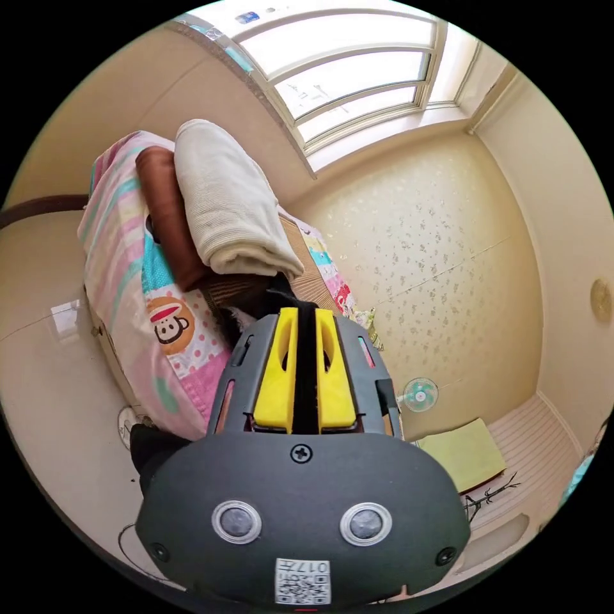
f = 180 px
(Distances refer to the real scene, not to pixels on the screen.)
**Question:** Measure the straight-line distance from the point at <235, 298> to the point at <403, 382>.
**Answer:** 2.35 m.

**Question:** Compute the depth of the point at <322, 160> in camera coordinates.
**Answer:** 1.44 m.

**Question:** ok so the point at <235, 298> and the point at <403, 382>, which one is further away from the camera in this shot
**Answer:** The point at <403, 382>.

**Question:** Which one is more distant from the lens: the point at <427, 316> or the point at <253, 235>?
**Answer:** The point at <427, 316>.

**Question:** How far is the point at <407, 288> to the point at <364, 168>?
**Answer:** 1.45 m.

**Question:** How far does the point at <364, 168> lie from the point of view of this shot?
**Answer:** 1.61 m.

